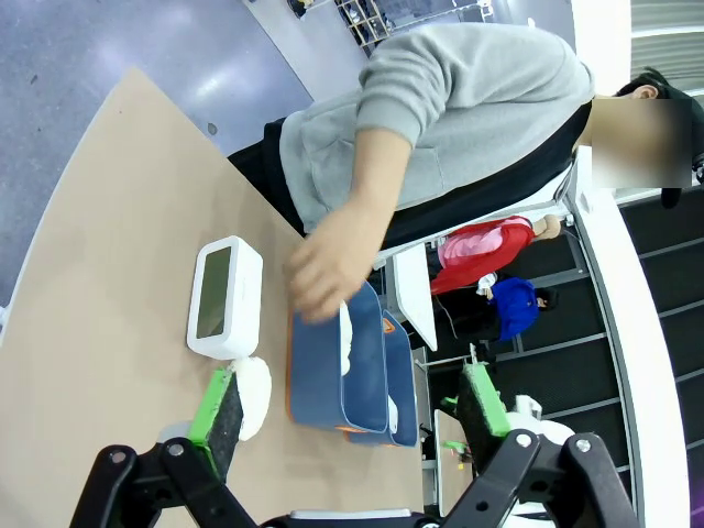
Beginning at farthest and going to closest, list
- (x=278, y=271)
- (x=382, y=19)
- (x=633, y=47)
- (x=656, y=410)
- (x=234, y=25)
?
(x=382, y=19) → (x=656, y=410) → (x=633, y=47) → (x=234, y=25) → (x=278, y=271)

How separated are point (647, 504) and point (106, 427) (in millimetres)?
4850

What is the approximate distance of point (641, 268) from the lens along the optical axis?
3.99m

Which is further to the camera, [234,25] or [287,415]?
[234,25]

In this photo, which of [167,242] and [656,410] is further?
[656,410]

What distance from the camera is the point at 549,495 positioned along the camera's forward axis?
0.300 ft

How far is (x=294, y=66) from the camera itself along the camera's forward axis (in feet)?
9.92

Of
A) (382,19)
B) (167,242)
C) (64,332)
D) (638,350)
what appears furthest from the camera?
(382,19)

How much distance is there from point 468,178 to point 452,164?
0.141 ft

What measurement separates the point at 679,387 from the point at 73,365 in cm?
503.4

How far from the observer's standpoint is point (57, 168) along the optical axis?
102.1 centimetres

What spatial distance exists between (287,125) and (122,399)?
0.57 meters

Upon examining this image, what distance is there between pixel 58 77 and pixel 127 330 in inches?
50.41

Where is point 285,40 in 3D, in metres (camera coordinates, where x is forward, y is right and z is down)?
(2.950, -0.554, -1.933)

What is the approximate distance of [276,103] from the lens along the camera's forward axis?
8.685 feet

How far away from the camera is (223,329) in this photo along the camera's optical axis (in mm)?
398

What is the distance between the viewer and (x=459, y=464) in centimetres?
223.5

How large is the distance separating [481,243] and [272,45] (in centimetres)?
220.4

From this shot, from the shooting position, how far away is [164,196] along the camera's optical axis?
0.43 meters

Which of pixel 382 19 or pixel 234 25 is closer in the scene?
pixel 234 25

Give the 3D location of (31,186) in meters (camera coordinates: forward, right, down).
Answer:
(0.918, -0.974, -0.254)

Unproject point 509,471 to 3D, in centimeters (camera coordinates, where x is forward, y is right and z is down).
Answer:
(8.7, 4.0, 5.1)

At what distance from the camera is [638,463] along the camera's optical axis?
124.55 inches
